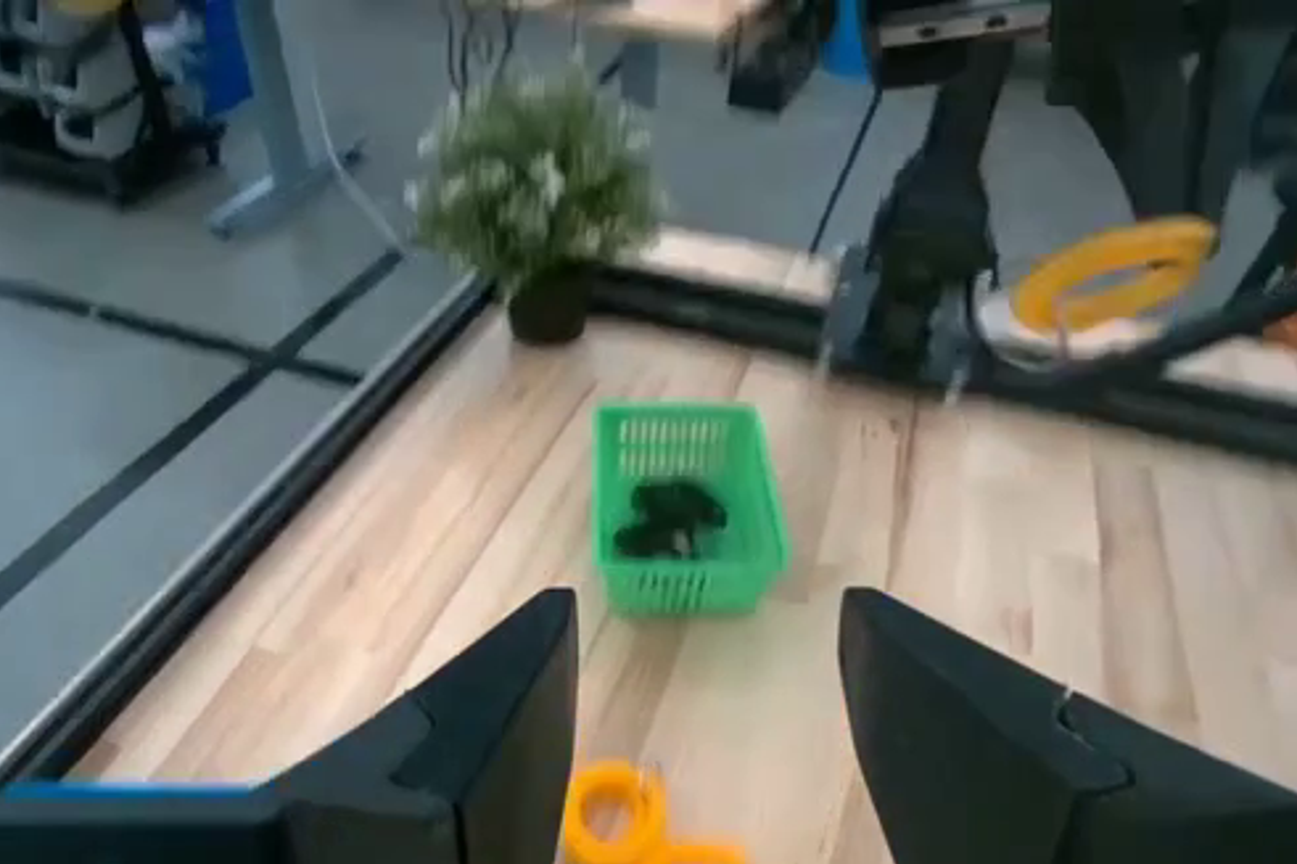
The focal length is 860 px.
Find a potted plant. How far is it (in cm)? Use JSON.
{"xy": [532, 199], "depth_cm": 61.0}
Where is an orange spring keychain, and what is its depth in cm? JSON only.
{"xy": [643, 854], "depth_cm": 41.1}
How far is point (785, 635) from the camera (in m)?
0.53
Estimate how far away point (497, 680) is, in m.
0.08
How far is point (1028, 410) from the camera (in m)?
0.71
